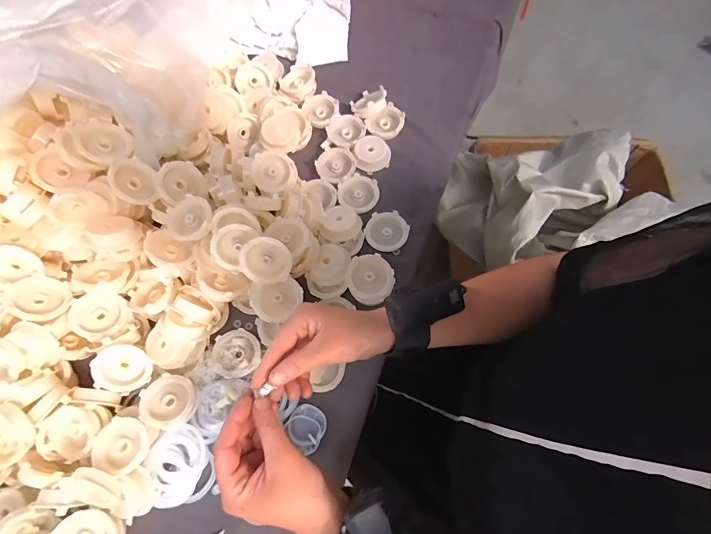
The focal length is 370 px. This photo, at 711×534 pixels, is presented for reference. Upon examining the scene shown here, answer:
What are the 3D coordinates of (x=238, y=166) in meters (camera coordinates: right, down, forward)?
(-0.148, -0.127, 0.484)

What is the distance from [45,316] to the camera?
0.41 metres

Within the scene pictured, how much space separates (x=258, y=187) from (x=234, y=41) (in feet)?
0.94

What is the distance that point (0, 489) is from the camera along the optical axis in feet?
1.27

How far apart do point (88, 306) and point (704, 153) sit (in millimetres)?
1936

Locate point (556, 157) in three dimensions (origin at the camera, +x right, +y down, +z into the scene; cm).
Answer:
(36.7, -19.8, 66.9)

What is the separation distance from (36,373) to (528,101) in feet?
5.31

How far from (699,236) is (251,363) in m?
0.43

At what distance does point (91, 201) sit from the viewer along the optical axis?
0.42 metres

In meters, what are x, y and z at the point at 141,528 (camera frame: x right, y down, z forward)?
(-0.220, 0.269, 0.382)

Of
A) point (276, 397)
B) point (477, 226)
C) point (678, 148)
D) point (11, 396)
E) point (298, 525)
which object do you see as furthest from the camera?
point (678, 148)

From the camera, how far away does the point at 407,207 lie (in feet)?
1.61

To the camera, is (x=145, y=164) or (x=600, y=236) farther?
(x=600, y=236)

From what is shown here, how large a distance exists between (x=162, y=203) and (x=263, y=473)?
1.090 ft

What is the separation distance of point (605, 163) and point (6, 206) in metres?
0.79

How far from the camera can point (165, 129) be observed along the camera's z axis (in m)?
0.45

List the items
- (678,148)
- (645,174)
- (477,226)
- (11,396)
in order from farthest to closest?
(678,148) > (645,174) > (477,226) > (11,396)

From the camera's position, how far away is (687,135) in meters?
1.39

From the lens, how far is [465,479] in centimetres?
44.0

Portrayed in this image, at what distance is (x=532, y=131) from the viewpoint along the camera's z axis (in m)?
1.41

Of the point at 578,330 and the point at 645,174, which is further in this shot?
the point at 645,174

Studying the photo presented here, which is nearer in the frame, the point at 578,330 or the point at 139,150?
the point at 578,330

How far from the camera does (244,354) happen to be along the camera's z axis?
1.442 ft
